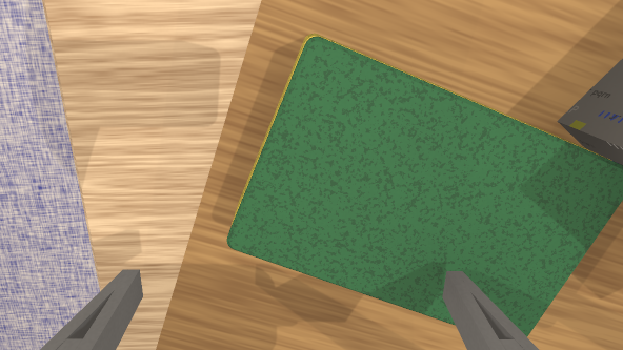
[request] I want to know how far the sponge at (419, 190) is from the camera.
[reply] 10.8 cm
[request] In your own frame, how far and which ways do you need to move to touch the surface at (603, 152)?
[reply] Right: 9.7 cm, then up: 3.1 cm, then forward: 2.0 cm
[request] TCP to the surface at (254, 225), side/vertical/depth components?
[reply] Left: 1.1 cm, then up: 1.5 cm, then forward: 0.6 cm
